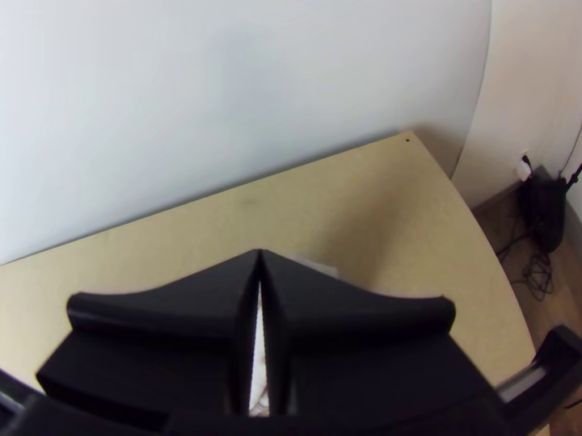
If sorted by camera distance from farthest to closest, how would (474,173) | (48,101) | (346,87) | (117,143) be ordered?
(474,173)
(346,87)
(117,143)
(48,101)

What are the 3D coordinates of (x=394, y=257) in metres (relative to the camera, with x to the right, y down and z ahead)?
(0.137, 0.054, 0.350)

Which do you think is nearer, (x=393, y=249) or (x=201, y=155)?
(x=393, y=249)

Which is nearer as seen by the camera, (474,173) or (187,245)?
(187,245)

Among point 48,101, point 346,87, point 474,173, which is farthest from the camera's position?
point 474,173

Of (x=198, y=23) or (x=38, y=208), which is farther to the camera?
(x=38, y=208)

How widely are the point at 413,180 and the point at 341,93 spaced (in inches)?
7.15

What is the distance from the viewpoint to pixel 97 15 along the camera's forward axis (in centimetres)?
19.9

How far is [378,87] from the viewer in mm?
426

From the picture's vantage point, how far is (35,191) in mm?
354

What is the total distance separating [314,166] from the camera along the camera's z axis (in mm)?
451

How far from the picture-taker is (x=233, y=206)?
0.439 metres

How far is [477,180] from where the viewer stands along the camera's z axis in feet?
2.878

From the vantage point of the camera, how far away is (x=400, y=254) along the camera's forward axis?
1.147ft

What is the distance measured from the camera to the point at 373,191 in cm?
40.7

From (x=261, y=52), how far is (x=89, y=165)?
33.2cm

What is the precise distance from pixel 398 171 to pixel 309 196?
0.148 meters

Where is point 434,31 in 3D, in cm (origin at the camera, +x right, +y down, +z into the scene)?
(26.3, -31.0, 35.3)

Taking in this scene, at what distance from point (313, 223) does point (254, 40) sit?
0.265 m

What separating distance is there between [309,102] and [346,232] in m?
0.210

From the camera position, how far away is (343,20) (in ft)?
1.022

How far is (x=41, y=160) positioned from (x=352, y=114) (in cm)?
55.1

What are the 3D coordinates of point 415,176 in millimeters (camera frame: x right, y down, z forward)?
(197, -60, 406)
